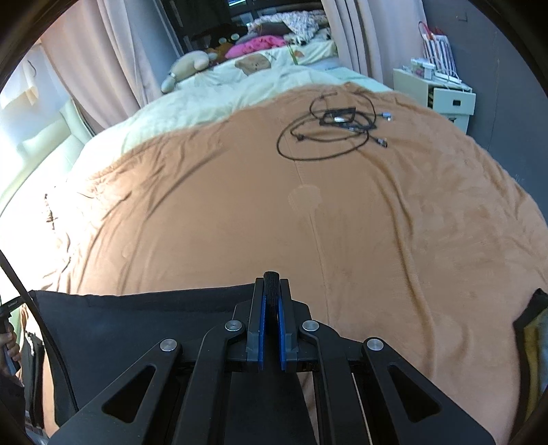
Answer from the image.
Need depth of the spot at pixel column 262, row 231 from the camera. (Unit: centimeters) 29.0 cm
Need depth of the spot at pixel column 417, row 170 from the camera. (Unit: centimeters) 28.3 cm
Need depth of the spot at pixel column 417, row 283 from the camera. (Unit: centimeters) 18.5 cm
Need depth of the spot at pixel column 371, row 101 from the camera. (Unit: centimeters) 44.5 cm
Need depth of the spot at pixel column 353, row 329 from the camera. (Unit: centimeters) 18.0 cm
